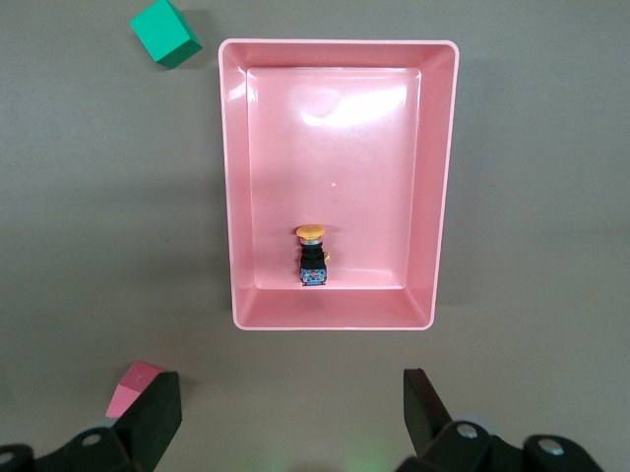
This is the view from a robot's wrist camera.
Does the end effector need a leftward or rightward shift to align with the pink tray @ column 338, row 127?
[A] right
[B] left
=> [A]
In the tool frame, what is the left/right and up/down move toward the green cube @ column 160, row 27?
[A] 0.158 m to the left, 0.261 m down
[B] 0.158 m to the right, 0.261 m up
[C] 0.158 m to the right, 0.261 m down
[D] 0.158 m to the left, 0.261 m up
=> [D]
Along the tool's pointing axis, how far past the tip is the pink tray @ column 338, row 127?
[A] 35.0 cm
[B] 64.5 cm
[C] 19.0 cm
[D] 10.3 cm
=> [A]
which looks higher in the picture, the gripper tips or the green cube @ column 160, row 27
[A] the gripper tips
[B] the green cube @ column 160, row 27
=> [B]
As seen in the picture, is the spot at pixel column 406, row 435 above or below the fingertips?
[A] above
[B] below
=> [B]
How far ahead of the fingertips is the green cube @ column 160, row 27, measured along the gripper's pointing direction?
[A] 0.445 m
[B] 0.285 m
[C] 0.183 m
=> [B]
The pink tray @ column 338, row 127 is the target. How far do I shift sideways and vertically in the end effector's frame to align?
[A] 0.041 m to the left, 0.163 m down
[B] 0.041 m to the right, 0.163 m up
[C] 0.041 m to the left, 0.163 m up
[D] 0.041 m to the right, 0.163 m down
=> [B]
